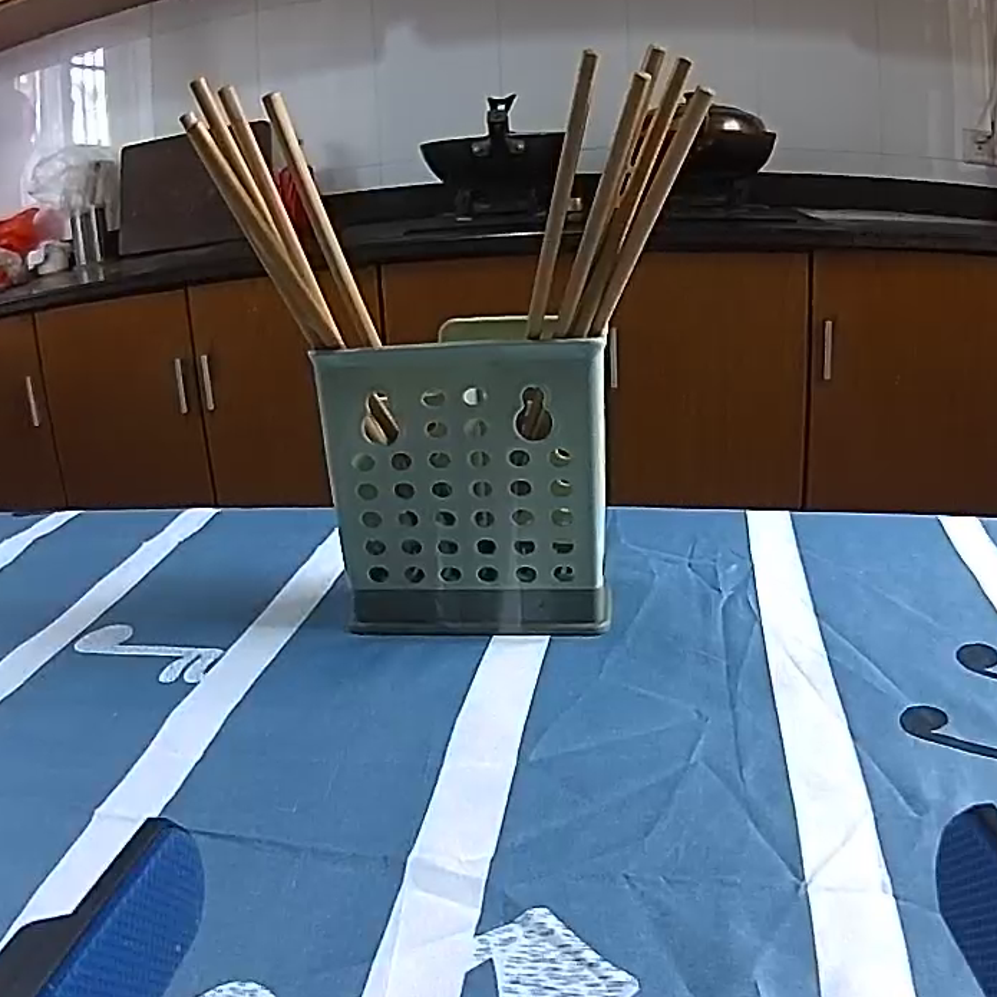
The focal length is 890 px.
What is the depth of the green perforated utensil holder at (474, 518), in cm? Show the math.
Real span ≈ 12.9 cm
Edge pixels: (330, 480), (604, 474)
Span in pixels = √((604 - 330)² + (480 - 474)²) = 274 px
Distance from the camera = focal length · real span / span in pixels = 890 · 12.9 / 274 = 41.9 cm
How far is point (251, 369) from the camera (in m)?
1.558
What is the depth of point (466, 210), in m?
1.697
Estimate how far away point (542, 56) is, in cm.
181.6
